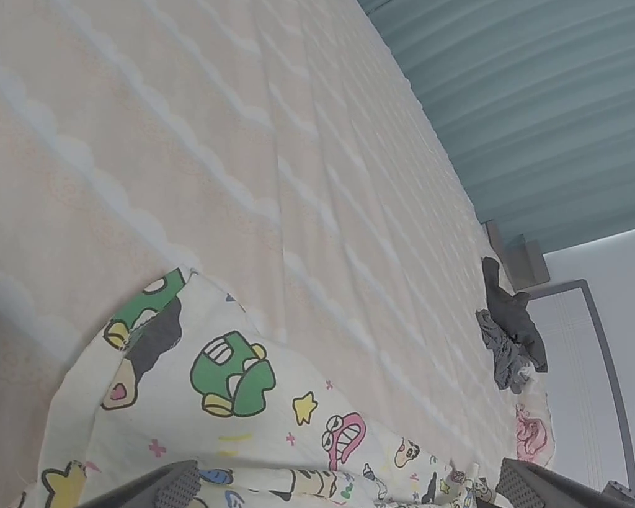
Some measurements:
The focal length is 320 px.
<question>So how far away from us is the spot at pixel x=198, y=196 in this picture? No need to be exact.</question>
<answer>210 mm.</answer>
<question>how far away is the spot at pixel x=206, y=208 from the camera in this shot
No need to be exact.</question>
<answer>211 mm.</answer>
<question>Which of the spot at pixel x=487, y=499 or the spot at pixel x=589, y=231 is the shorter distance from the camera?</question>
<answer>The spot at pixel x=487, y=499.</answer>
